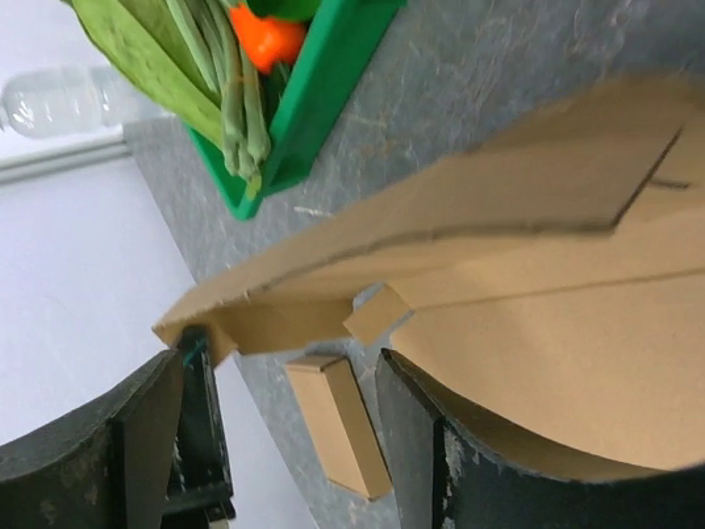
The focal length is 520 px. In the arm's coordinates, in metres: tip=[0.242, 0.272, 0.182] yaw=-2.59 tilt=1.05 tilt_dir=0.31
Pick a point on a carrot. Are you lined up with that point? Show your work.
Carrot: at (271, 40)
Where the gripper would land if lowered straight down: (615, 217)
Error right in the picture ≈ -0.220 m
Error up in the picture ≈ 0.036 m
Picture right, in the arm's axes = (cos(yaw), sin(yaw)) = (cos(-2.59), sin(-2.59)) = (-0.852, -0.524)
Picture up, in the arm's axes = (-sin(yaw), cos(yaw)) = (0.524, -0.852)
Move = error right · picture right + error up · picture up = -0.220 · (-0.852, -0.524) + 0.036 · (0.524, -0.852) = (0.206, 0.085) m
Goal = tip + move = (0.242, 0.272) + (0.206, 0.085) = (0.448, 0.357) m
Length of the move = √(0.206² + 0.085²) = 0.223 m
Lined up (within 0.02 m)? 0.223 ≥ 0.02, so no
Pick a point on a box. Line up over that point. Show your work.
Box: at (324, 384)
Where the gripper would land if lowered straight down: (615, 217)
Error right in the picture ≈ -0.157 m
Error up in the picture ≈ -0.232 m
Picture right, in the arm's axes = (cos(yaw), sin(yaw)) = (cos(-2.59), sin(-2.59)) = (-0.852, -0.524)
Picture up, in the arm's axes = (-sin(yaw), cos(yaw)) = (0.524, -0.852)
Move = error right · picture right + error up · picture up = -0.157 · (-0.852, -0.524) + (-0.232) · (0.524, -0.852) = (0.012, 0.280) m
Goal = tip + move = (0.242, 0.272) + (0.012, 0.280) = (0.254, 0.552) m
Length of the move = √(0.012² + 0.280²) = 0.280 m
Lined up before moving (within 0.02 m)? 0.280 ≥ 0.02, so no
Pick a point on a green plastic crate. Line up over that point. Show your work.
Green plastic crate: at (354, 16)
Where the gripper would land if lowered straight down: (615, 217)
Error right in the picture ≈ -0.138 m
Error up in the picture ≈ 0.060 m
Picture right, in the arm's axes = (cos(yaw), sin(yaw)) = (cos(-2.59), sin(-2.59)) = (-0.852, -0.524)
Picture up, in the arm's axes = (-sin(yaw), cos(yaw)) = (0.524, -0.852)
Move = error right · picture right + error up · picture up = -0.138 · (-0.852, -0.524) + 0.060 · (0.524, -0.852) = (0.149, 0.021) m
Goal = tip + move = (0.242, 0.272) + (0.149, 0.021) = (0.391, 0.293) m
Length of the move = √(0.149² + 0.021²) = 0.150 m
Lined up before moving (within 0.02 m)? 0.150 ≥ 0.02, so no
